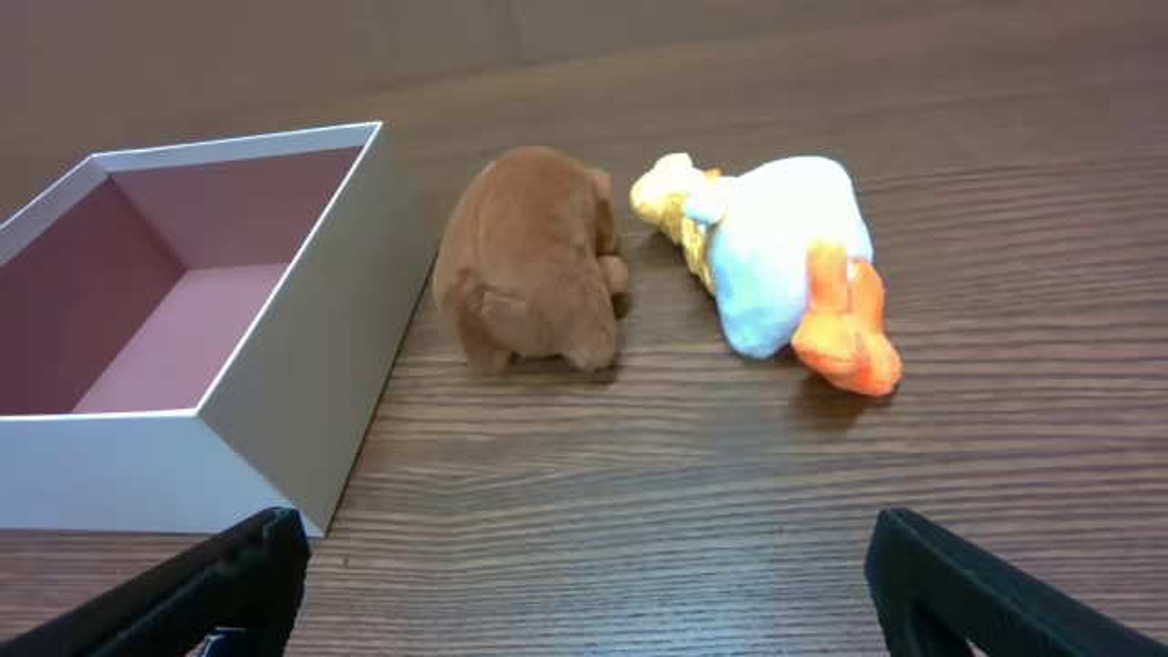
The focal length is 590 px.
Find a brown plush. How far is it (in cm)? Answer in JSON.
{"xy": [531, 260], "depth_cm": 25.4}
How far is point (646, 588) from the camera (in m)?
0.218
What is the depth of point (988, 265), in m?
0.300
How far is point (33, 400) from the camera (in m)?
0.310
